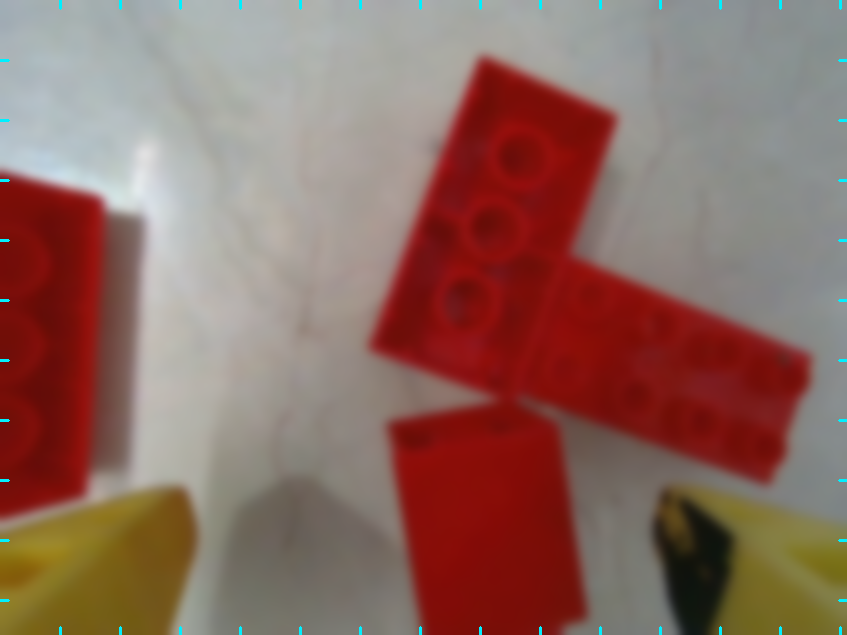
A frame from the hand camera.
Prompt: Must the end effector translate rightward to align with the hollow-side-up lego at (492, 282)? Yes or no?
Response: Yes.

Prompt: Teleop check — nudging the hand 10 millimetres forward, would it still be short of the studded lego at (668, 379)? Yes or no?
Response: Yes.

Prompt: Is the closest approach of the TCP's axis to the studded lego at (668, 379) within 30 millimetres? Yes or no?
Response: No.

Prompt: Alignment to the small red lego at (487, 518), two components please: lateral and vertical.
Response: Right by 11 millimetres; down by 3 millimetres.

